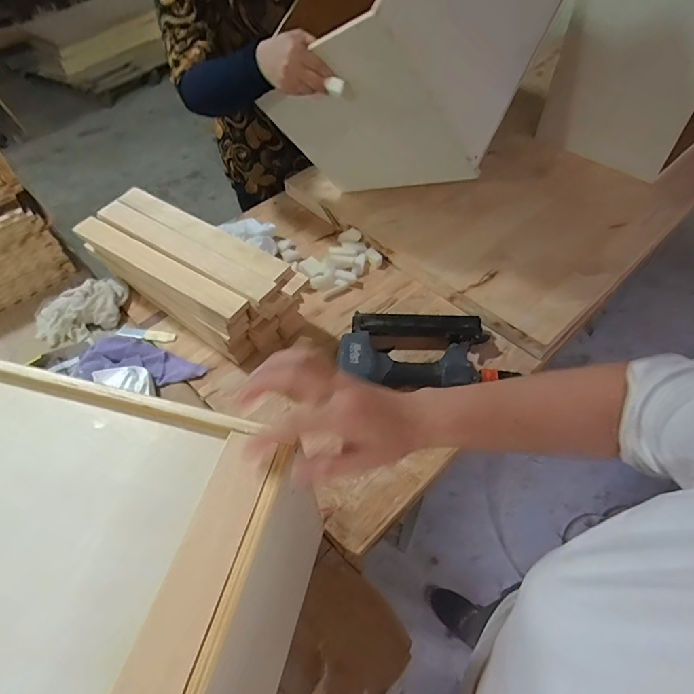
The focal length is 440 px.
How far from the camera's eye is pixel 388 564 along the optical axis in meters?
1.22

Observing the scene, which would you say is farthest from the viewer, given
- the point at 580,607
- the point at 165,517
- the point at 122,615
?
the point at 165,517

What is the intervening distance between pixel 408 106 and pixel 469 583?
116.9cm

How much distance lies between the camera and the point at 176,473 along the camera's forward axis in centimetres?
34.3

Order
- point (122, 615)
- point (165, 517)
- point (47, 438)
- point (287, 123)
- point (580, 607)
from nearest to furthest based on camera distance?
point (580, 607)
point (122, 615)
point (165, 517)
point (47, 438)
point (287, 123)

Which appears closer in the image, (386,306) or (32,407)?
(32,407)

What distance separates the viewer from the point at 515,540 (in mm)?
1300

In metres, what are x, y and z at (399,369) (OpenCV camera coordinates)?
(0.078, 0.034, 0.658)

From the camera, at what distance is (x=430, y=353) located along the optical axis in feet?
2.38

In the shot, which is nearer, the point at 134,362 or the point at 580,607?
the point at 580,607

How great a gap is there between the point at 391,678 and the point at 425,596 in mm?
802

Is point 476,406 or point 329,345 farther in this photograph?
point 329,345

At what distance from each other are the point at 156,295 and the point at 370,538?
0.51 metres

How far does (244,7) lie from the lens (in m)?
0.83

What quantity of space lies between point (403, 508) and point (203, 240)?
0.49m

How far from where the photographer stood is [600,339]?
5.638 feet

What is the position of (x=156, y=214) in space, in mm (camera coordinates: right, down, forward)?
(-314, -218, 733)

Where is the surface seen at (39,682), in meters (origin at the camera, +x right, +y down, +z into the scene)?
(-0.189, 0.206, 0.268)

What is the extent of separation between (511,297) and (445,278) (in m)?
0.11

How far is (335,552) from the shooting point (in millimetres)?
543

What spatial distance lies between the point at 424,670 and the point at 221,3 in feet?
5.00

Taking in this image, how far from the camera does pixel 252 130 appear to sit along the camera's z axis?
3.362 feet

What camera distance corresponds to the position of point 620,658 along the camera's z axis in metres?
0.21
